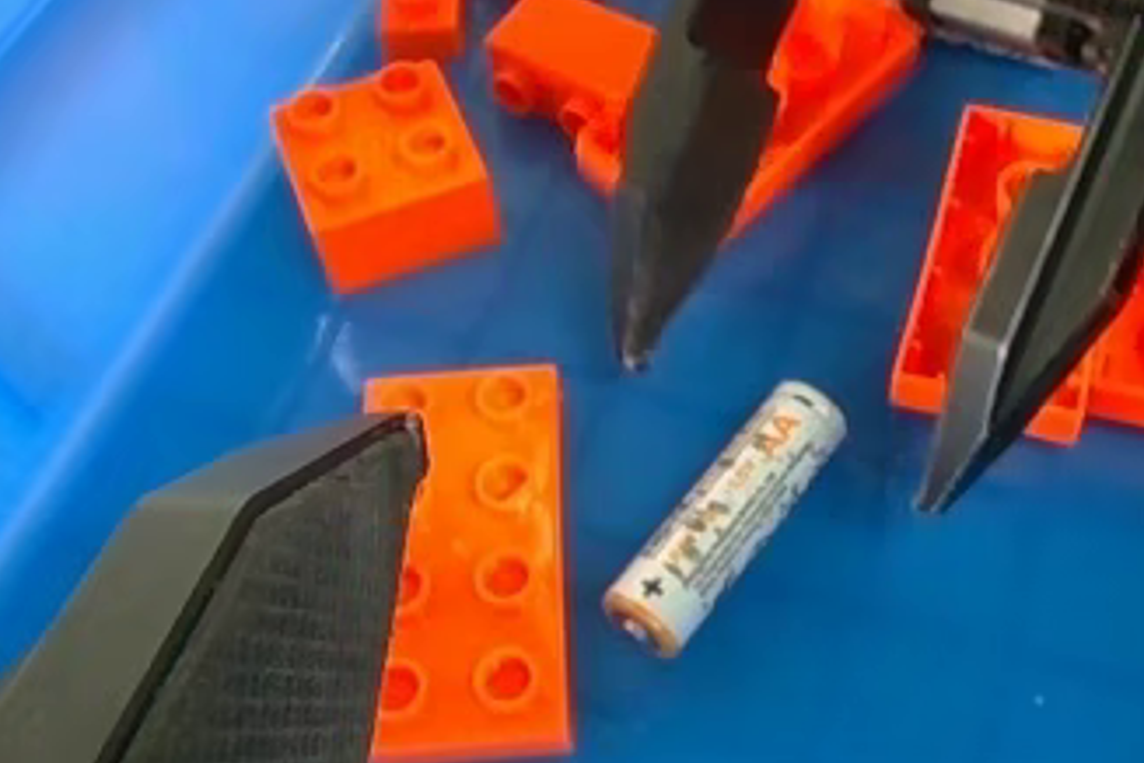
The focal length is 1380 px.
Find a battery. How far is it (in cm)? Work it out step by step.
Location: (729, 519)
Opposite edges: (632, 635), (824, 395)
Apparent size = sqrt((824 - 632)^2 + (635 - 395)^2) = 307 px
Actual size: about 4.5 cm
Distance = focal length * actual size / apparent size = 1380 * 4.5 / 307 = 20.2 cm
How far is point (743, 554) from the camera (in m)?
0.196
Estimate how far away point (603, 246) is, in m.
0.232
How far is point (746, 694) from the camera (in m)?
0.193
